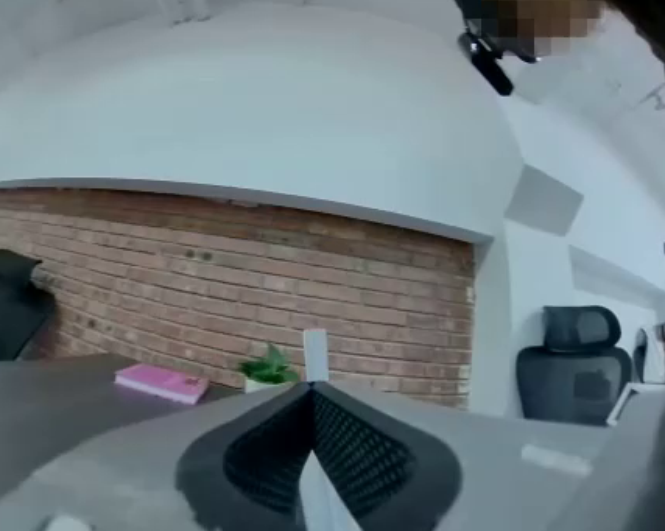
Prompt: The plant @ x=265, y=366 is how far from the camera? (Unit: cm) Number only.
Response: 56.8

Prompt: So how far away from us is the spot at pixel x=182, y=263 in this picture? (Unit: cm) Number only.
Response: 77.7

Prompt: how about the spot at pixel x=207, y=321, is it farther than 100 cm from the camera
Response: no

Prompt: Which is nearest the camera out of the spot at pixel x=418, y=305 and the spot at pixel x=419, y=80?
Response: spot at pixel x=418, y=305

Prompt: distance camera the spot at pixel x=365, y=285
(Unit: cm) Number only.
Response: 85.8

